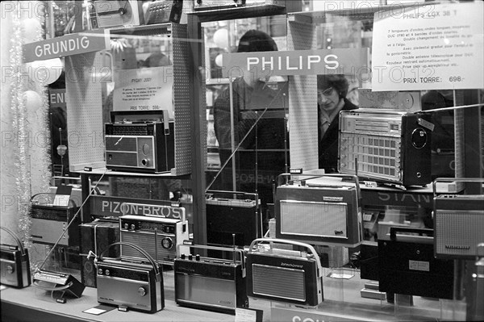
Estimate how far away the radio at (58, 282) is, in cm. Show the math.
Opposite edges: (34, 272), (83, 292)
True span ≈ 29.4 cm
Span in the image = √((83 − 34)² + (292 − 272)²) = 53 px
Focal length ≈ 690 px
Depth = focal length × true span / span in the image = 690 × 29.4 / 53 = 382.8 cm
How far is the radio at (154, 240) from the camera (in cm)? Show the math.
Opposite edges: (119, 232), (189, 239)
True span ≈ 37.9 cm
Span in the image = √((189 − 119)² + (239 − 232)²) = 70 px
Depth = focal length × true span / span in the image = 690 × 37.9 / 70 = 373.6 cm
